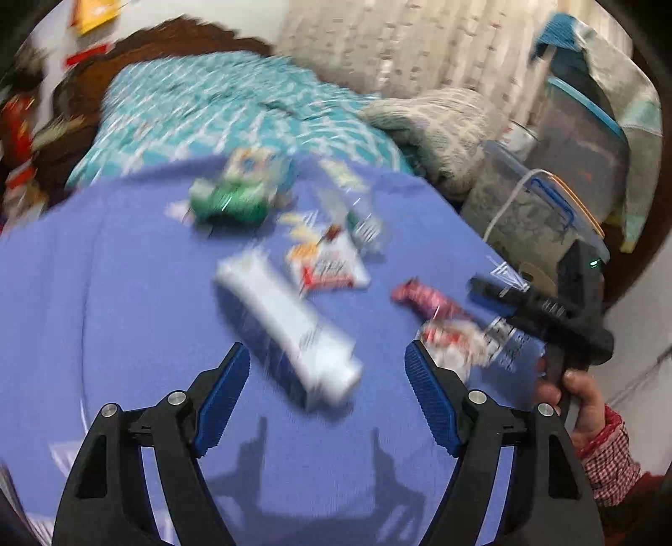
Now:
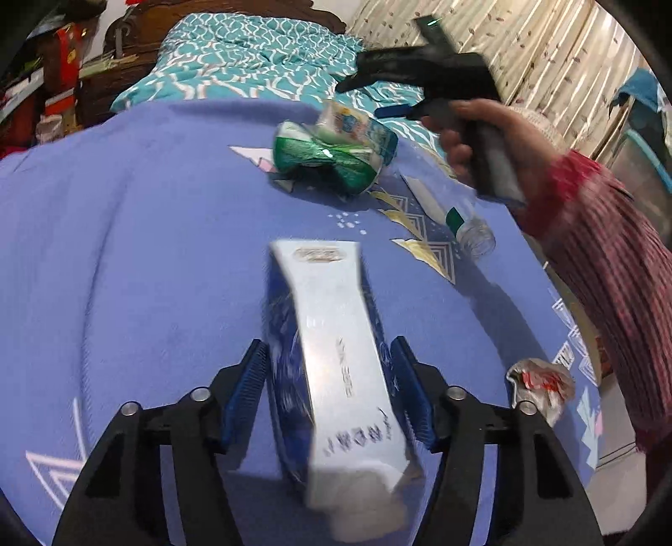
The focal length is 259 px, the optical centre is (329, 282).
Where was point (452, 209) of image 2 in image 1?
[350, 212]
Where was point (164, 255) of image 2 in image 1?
[125, 303]
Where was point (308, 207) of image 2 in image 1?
[222, 245]
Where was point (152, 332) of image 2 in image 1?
[124, 353]
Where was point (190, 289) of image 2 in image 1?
[144, 321]
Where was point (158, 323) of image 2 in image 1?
[127, 346]
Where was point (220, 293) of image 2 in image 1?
[162, 321]
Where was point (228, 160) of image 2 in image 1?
[162, 220]
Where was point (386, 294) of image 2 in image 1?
hidden
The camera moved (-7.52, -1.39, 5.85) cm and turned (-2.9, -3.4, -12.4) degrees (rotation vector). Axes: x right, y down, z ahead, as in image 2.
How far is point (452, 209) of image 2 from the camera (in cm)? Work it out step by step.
In image 1: (350, 212)
Lens distortion: too large to triangulate
Estimated depth ~ 26.3 cm
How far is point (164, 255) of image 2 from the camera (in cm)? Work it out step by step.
In image 1: (125, 303)
Lens distortion: too large to triangulate
Estimated depth ~ 14.5 cm
